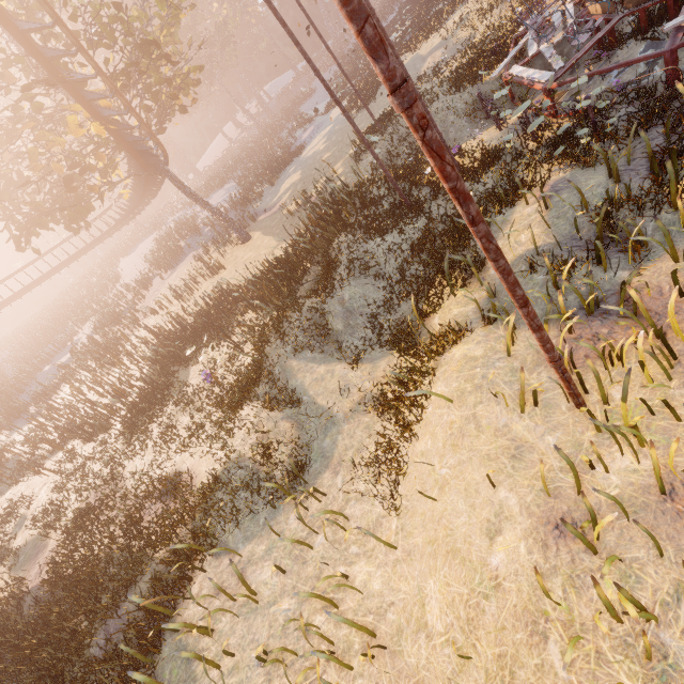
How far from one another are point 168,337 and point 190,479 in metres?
10.6

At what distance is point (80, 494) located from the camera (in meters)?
12.6

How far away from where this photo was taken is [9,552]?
12477 millimetres

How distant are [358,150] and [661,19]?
43.2 ft

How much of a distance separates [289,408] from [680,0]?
16677 millimetres

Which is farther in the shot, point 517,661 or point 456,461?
point 456,461

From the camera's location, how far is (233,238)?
23.7 metres

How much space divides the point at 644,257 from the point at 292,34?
10.7 meters

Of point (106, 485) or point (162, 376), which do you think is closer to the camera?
point (106, 485)

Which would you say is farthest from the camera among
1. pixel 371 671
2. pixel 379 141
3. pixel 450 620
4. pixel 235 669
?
pixel 379 141

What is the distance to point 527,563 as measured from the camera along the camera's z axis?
15.2 feet

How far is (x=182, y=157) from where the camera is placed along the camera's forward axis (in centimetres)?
6078

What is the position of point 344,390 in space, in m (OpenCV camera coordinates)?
(0.07, 1.36, 9.56)

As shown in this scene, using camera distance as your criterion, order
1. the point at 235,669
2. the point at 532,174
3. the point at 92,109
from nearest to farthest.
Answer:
the point at 235,669
the point at 532,174
the point at 92,109

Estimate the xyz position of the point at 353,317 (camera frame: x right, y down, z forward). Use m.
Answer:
(0.38, -0.81, 11.48)

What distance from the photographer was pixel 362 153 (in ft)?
62.3

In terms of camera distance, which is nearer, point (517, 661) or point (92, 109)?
point (517, 661)

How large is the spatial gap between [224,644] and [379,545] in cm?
321

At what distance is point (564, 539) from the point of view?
14.7 feet

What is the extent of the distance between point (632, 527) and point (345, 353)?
7.84 metres

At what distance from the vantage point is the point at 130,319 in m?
22.2

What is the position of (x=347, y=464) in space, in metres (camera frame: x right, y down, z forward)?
(0.15, 3.04, 8.48)

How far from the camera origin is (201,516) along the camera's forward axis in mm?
8992
